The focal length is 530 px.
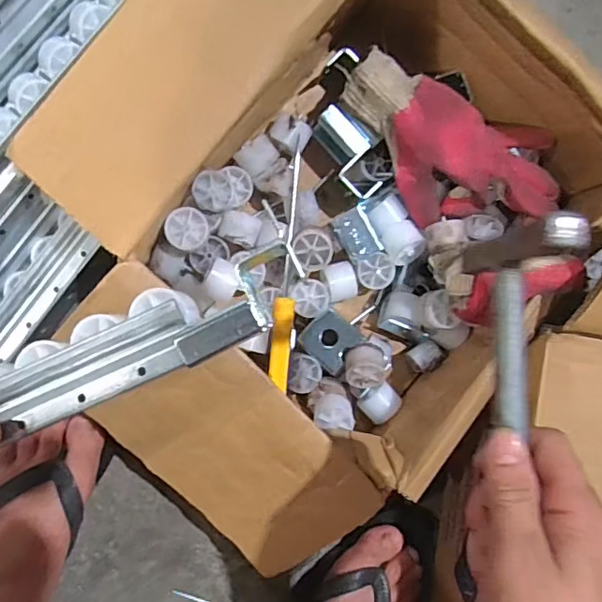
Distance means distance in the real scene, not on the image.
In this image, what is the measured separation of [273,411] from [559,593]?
8.38 inches

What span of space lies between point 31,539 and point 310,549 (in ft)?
0.72

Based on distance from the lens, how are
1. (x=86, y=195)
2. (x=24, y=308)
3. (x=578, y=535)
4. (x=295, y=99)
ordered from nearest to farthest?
(x=578, y=535) < (x=86, y=195) < (x=24, y=308) < (x=295, y=99)

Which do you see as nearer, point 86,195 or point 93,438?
point 86,195

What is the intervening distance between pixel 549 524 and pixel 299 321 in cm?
28.3

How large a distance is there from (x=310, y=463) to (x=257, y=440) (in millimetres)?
44

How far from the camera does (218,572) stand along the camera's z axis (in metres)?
0.50

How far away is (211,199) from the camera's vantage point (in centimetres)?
43.6

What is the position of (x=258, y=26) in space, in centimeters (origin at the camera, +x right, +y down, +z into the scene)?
(-3.0, -19.0, 36.5)

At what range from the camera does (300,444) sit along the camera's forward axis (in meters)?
0.39

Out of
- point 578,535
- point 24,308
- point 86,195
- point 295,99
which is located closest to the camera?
point 578,535

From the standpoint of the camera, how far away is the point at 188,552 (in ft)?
1.61

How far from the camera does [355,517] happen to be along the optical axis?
403 mm

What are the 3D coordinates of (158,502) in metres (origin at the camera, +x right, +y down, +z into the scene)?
(-0.132, 0.185, 0.487)

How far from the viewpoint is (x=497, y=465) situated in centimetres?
26.4

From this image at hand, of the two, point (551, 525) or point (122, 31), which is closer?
point (551, 525)

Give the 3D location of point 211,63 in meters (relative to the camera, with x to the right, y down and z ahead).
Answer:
(-0.062, -0.164, 0.364)

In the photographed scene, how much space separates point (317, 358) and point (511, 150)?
261 mm

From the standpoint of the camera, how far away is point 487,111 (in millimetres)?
501

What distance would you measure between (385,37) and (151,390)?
0.39 m

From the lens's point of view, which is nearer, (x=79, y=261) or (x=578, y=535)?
(x=578, y=535)

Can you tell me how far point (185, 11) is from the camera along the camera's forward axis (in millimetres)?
377

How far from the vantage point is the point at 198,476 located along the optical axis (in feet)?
1.41
